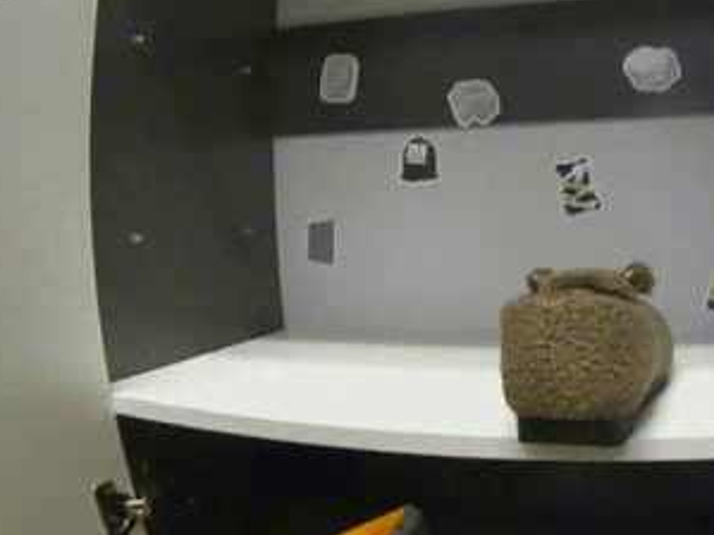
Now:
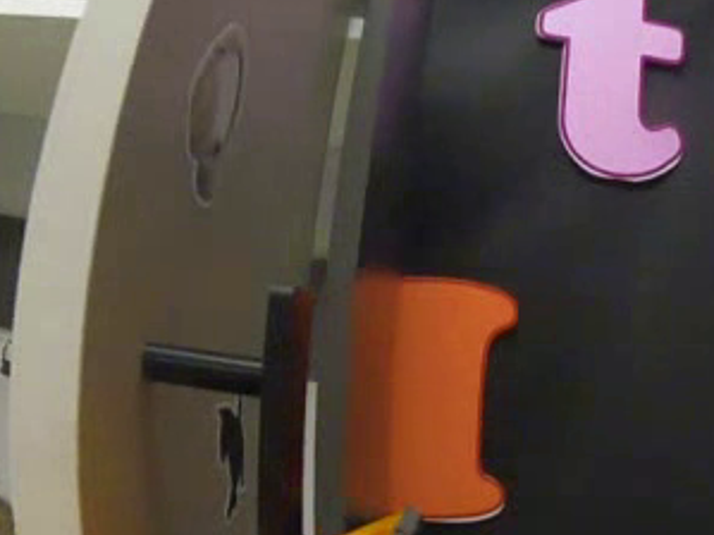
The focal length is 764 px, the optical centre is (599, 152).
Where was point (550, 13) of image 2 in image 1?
out of view
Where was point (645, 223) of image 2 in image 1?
out of view
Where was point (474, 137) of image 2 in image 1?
out of view
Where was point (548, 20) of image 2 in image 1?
out of view
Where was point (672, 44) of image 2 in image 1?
out of view
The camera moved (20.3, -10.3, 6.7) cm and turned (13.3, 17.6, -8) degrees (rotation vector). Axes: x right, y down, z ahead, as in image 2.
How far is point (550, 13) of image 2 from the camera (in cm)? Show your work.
In image 1: out of view, so can't triangulate
Estimated depth ≈ 100.5 cm
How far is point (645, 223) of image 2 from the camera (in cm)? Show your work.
In image 1: out of view, so can't triangulate
Estimated depth ≈ 94.3 cm
